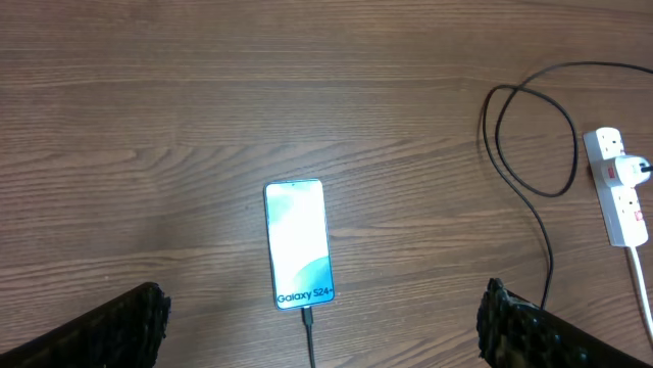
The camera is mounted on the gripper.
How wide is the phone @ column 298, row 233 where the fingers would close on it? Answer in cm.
7.4cm.
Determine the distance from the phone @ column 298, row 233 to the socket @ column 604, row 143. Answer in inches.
21.9in.
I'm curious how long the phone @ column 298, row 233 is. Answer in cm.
15.8cm.
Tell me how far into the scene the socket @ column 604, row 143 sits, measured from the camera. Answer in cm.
57.1cm.
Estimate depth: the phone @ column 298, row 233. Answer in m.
0.424m.
